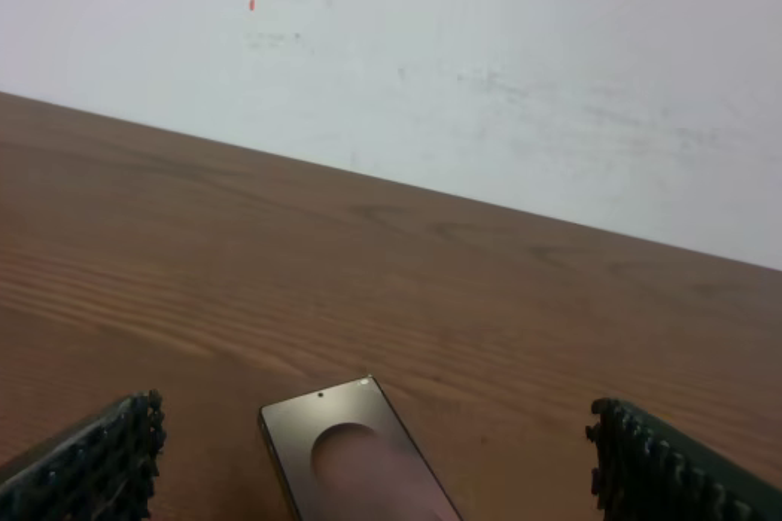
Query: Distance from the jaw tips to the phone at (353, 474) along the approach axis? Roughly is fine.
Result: 11 centimeters.
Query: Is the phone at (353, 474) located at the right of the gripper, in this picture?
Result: No.
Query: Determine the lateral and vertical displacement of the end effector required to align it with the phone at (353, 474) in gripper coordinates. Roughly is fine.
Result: Left by 2 centimeters, then down by 15 centimeters.
